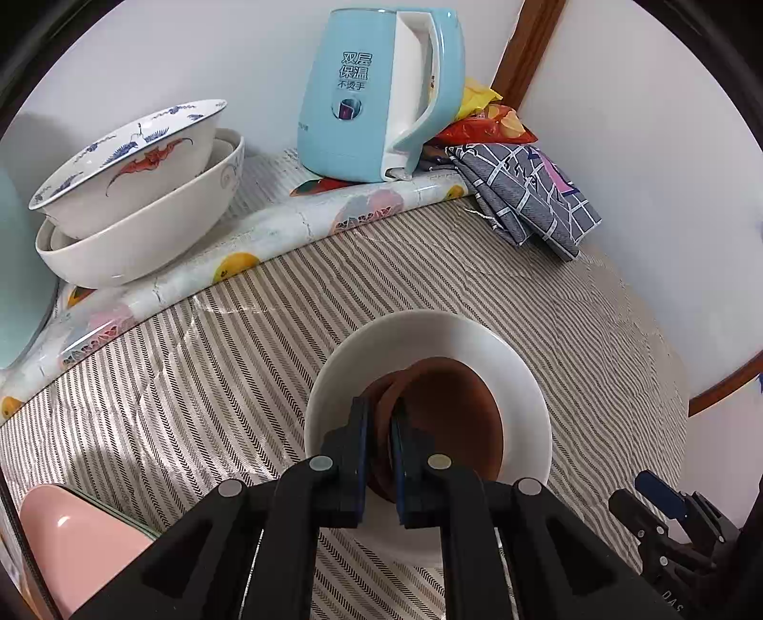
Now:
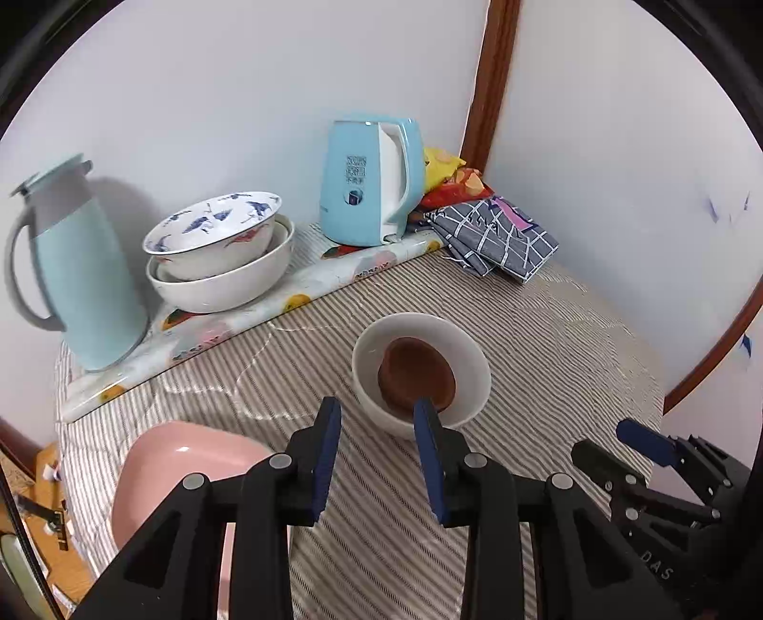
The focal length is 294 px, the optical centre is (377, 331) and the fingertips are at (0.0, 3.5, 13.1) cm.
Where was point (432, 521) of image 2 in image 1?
out of view
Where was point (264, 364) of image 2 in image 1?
[178, 373]
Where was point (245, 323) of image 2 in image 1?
[154, 303]
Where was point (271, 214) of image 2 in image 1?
[197, 122]
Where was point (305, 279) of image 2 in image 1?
[256, 228]
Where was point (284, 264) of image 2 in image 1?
[221, 203]
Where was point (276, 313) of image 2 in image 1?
[202, 284]
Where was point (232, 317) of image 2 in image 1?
[138, 293]
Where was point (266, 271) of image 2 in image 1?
[180, 217]
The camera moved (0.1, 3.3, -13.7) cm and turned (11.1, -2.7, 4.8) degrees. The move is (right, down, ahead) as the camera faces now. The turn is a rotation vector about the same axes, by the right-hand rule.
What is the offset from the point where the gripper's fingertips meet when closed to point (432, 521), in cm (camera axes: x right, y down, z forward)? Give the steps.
Match in image 1: out of view, so can't triangulate
Depth by eye ≈ 20.6 cm
Right of the camera ≈ 4.6 cm
Down from the camera ≈ 15.9 cm
Offset = (right, down, depth) - fingertips = (4.6, 15.9, 20.6) - (0.0, 3.5, 13.1) = (4.6, 12.4, 7.5) cm
Between the fingers? no
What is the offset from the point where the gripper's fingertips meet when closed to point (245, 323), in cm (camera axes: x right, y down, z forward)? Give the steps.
Match in image 1: (154, 303)
Lens distortion: too large to triangulate
Depth by eye ≈ 30.3 cm
Right of the camera ≈ -14.6 cm
Down from the camera ≈ -0.9 cm
Offset = (right, down, depth) - fingertips = (-14.6, -0.9, 30.3) - (0.0, 3.5, 13.1) = (-14.6, -4.4, 17.2) cm
Between the fingers? no
